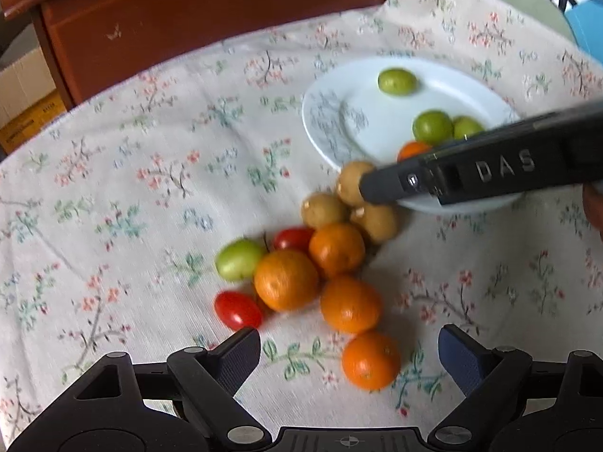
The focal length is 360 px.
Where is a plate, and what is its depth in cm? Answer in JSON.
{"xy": [350, 120], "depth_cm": 28.4}
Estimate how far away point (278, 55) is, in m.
0.325
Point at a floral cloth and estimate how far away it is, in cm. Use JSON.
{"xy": [105, 223], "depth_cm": 21.5}
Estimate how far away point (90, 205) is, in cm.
22.0
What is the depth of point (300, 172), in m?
0.254
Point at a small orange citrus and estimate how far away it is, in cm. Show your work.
Position in the image: (287, 283)
Edge pixels: (256, 291), (315, 269)
Size in the image = √((315 - 256)² + (291 - 269)²) = 63 px
Real size ≈ 3.4 cm
Distance = focal length · real size / size in the image = 360 · 3.4 / 63 = 19.4 cm
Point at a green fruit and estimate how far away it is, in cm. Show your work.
Position in the image: (237, 262)
Edge pixels: (226, 280), (249, 240)
Size in the image = √((249 - 226)² + (280 - 240)²) = 46 px
Real size ≈ 2.7 cm
Distance = focal length · real size / size in the image = 360 · 2.7 / 46 = 21.1 cm
